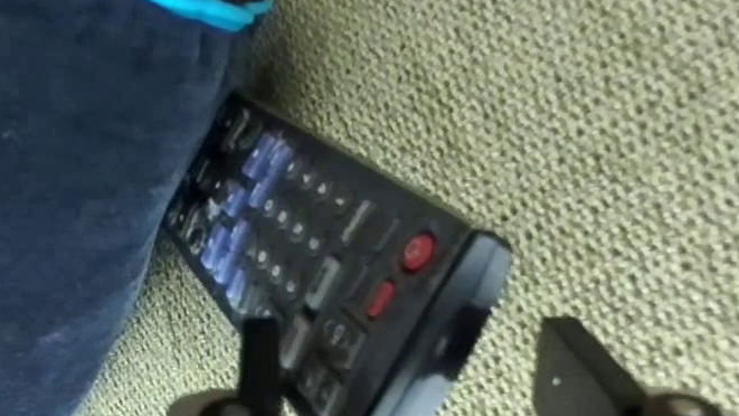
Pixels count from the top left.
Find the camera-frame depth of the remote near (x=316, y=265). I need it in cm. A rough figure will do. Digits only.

18

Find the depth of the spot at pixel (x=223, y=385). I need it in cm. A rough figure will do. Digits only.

26

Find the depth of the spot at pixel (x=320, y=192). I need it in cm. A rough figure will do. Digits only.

19

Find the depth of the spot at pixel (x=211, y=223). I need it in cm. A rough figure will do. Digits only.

22

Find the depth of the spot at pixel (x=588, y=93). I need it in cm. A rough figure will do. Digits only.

21

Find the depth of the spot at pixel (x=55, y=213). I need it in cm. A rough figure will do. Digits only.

19

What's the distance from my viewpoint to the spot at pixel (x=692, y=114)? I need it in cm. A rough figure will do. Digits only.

20

